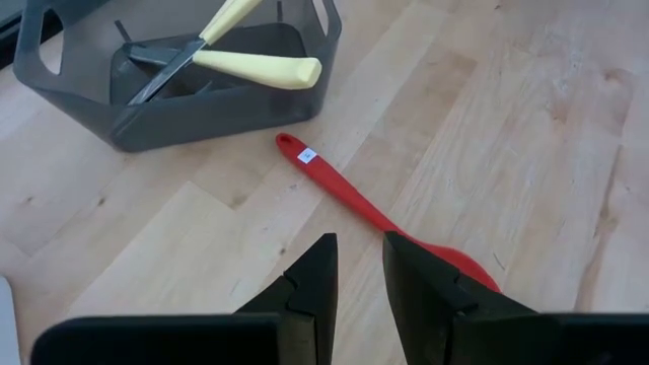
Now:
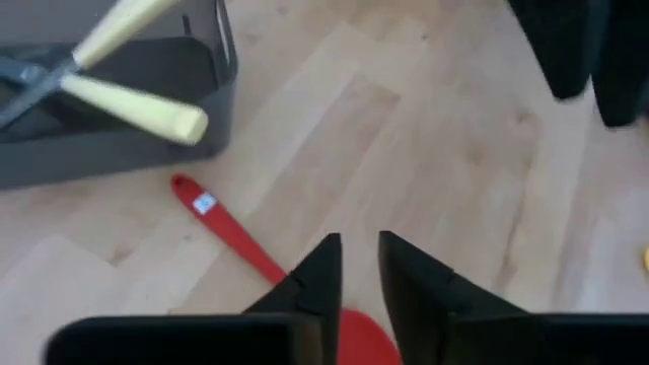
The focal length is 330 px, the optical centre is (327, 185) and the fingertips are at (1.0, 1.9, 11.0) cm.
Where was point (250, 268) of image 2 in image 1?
[350, 212]
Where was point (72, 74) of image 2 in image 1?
[199, 50]
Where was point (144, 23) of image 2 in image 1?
[253, 6]
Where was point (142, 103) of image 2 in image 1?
[262, 60]
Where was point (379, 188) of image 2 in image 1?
[465, 141]
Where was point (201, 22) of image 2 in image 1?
[292, 4]
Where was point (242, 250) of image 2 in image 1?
[343, 196]
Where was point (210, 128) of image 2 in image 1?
[319, 79]
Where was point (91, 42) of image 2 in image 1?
[215, 22]
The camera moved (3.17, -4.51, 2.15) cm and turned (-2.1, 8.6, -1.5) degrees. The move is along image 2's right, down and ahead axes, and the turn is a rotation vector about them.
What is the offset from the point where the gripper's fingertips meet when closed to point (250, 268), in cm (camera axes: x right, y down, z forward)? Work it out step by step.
Match in image 1: (350, 212)
Lens distortion: small
Corrected for the turn = (350, 212) rotated by (2.1, -8.6, 1.5) degrees = (300, 200)
Shift in y = 200 - 268 = -68 px
Pixels from centre = 200 - 185 = 15 px
Depth = (focal length · move down - pixels from centre · move ahead) / shift = (330 · (-4.51) - 15 · 2.15) / (-68) = (-1488.3 - 32.25) / (-68) = -1520.55 / (-68) = 22.4 cm
Right of the camera = (x - centre x) · depth / focal length = (250 - 327) · 22.4 / 330 = -5.2 cm
Down from the camera = (y - centre y) · depth / focal length = (268 - 185) · 22.4 / 330 = 5.6 cm
Offset = (right, down, depth) - fingertips = (-5.2, 5.6, 22.4) - (1.0, 1.9, 11.0) = (-6.2, 3.7, 11.4) cm
Would closing now pinch that exact spot? no
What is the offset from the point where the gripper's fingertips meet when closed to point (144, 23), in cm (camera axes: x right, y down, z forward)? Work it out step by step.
Match in image 1: (253, 6)
Lens distortion: small
Corrected for the turn = (253, 6) rotated by (2.1, -8.6, 1.5) degrees = (202, -22)
Shift in x = 202 - 144 = 58 px
Pixels from centre = 202 - 327 = -125 px
Depth = (focal length · move right - pixels from centre · move ahead) / shift = (330 · 3.17 - (-125) · 2.15) / 58 = (1046.1 - (-268.75)) / 58 = 1314.85 / 58 = 22.7 cm
Right of the camera ≈ -12.7 cm
Down from the camera ≈ -11.3 cm
Offset = (right, down, depth) - fingertips = (-12.7, -11.3, 22.7) - (1.0, 1.9, 11.0) = (-13.7, -13.2, 11.7) cm
Would closing now pinch that exact spot? no
